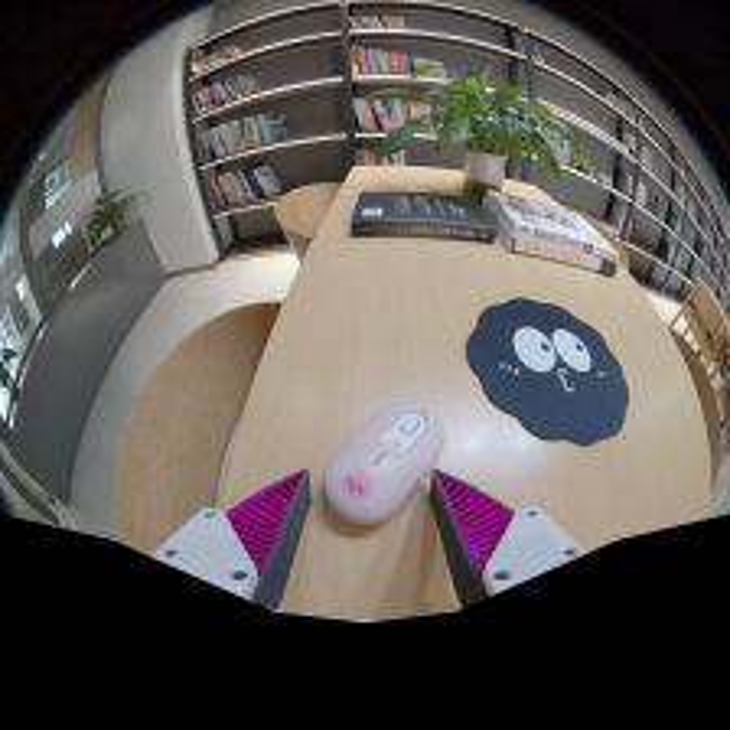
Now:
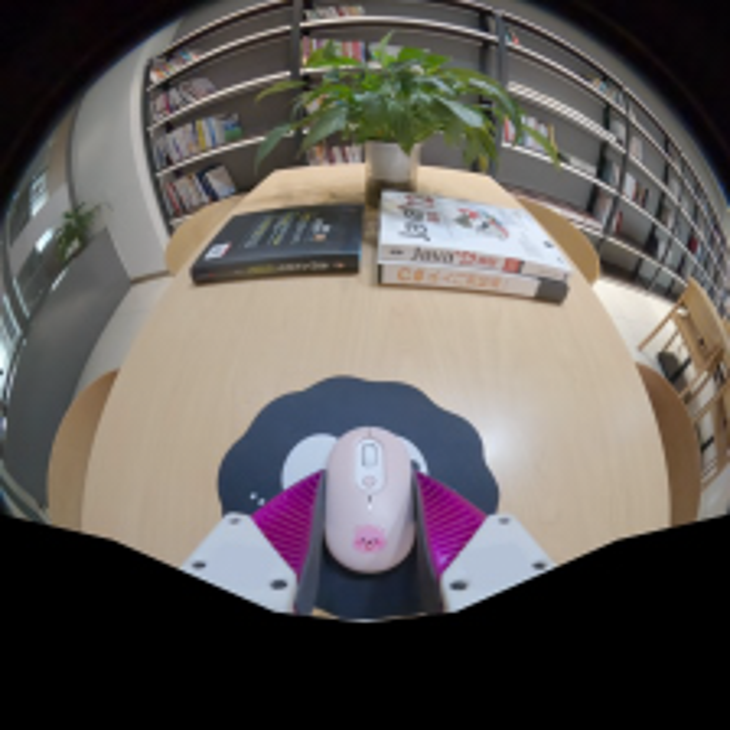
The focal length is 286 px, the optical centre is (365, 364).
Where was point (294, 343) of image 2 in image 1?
[478, 278]
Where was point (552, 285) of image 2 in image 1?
[608, 264]
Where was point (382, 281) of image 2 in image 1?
[515, 249]
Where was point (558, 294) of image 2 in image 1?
[611, 270]
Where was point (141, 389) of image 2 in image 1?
[338, 304]
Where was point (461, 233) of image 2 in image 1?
[552, 224]
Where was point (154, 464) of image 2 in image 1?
[388, 357]
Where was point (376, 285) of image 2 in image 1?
[510, 252]
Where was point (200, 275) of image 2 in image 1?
[361, 228]
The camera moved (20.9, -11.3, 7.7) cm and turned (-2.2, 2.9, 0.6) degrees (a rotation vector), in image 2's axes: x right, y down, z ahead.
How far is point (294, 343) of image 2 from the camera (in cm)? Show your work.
Match in image 1: (478, 278)
Lens distortion: too large to triangulate
Depth: about 28.7 cm
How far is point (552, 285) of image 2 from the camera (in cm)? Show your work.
Match in image 1: (608, 264)
Lens distortion: too large to triangulate
Depth: about 31.3 cm
